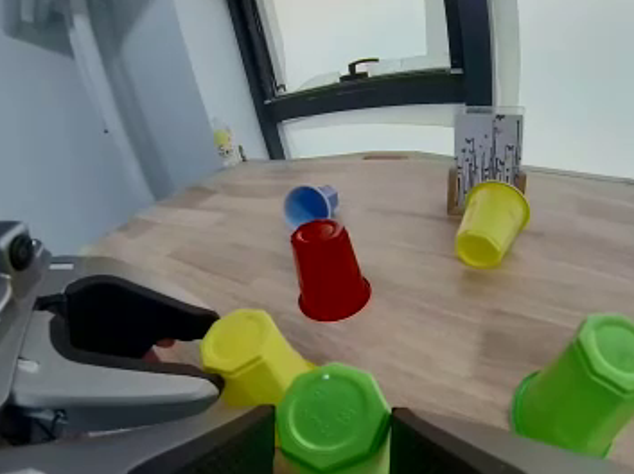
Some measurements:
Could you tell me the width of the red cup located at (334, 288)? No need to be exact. 52 mm.
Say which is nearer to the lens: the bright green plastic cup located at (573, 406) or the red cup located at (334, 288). The bright green plastic cup.
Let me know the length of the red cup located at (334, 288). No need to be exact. 90 mm.
